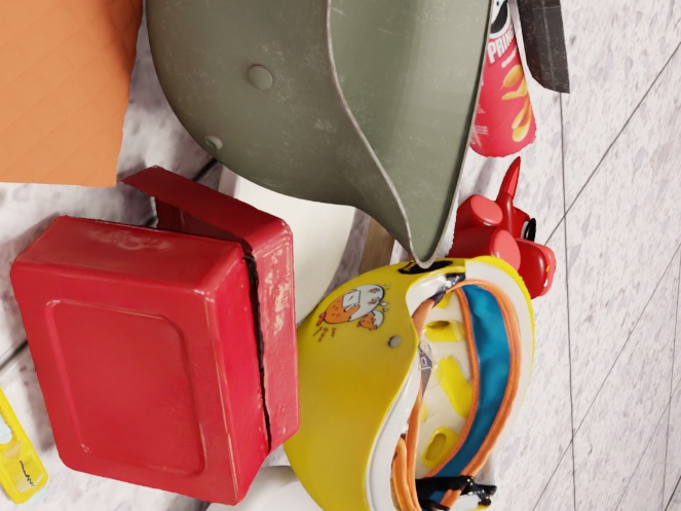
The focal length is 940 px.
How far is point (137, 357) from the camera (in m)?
0.473
